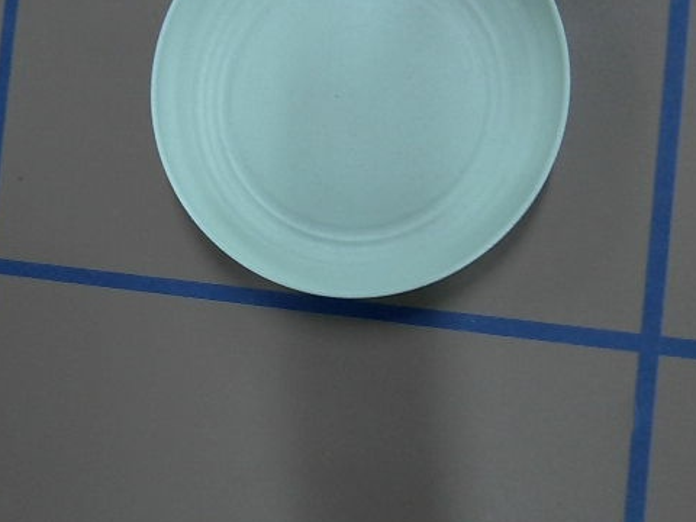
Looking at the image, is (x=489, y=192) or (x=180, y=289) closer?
(x=489, y=192)

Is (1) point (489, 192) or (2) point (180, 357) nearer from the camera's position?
(1) point (489, 192)

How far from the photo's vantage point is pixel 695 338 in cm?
36.9

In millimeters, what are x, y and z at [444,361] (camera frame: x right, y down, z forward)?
(55, 57, 387)

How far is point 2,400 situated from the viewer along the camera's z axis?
0.426 meters

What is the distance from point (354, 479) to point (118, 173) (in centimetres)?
23.6

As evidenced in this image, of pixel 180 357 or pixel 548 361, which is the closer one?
pixel 548 361

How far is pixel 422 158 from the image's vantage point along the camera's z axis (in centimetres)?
38.1

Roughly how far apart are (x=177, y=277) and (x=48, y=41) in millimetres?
178

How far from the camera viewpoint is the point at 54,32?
420 mm

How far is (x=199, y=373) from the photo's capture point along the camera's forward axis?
1.336 feet

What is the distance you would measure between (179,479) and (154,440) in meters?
0.028

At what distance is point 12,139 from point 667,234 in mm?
401

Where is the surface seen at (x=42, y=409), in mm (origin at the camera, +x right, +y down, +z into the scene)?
(-196, 96, 422)

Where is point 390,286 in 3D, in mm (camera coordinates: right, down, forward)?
(23, 14, 362)

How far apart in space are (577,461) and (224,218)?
238mm

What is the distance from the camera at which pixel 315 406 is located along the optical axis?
15.65 inches

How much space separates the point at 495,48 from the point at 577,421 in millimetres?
210

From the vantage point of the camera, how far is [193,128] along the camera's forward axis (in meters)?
0.389

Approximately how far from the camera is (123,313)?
16.30 inches

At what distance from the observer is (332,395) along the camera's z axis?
396 millimetres
